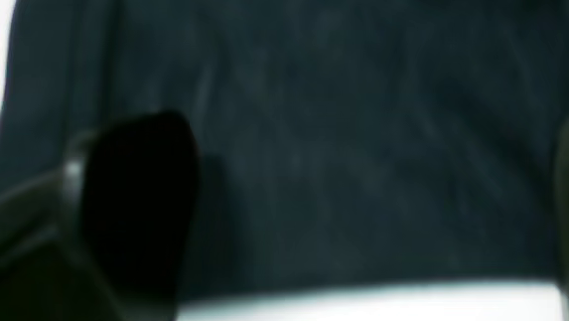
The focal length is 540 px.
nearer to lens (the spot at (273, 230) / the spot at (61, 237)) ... The spot at (61, 237).
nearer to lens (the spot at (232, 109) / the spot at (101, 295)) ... The spot at (101, 295).
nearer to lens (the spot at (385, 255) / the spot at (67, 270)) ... The spot at (67, 270).
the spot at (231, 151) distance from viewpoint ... 11.6 cm.
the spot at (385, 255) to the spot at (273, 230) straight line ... 2.3 cm.
